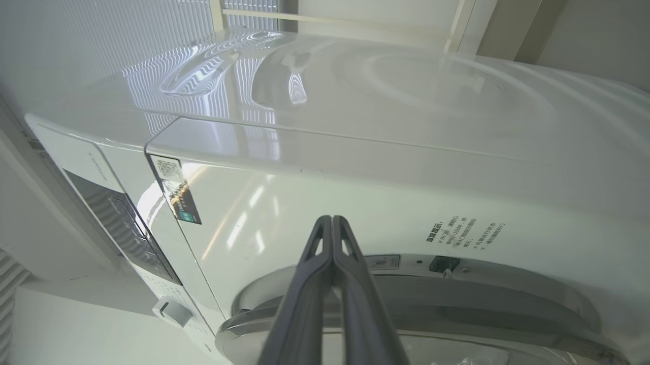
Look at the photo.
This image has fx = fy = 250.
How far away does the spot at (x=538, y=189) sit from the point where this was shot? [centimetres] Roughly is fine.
17 centimetres
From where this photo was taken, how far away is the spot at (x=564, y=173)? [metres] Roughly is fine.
0.19 metres
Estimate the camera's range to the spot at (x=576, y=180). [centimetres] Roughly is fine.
18 centimetres
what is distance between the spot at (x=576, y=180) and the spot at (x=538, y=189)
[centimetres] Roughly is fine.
5 centimetres
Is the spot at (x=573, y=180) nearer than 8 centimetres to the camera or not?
No
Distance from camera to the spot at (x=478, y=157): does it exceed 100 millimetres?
Yes
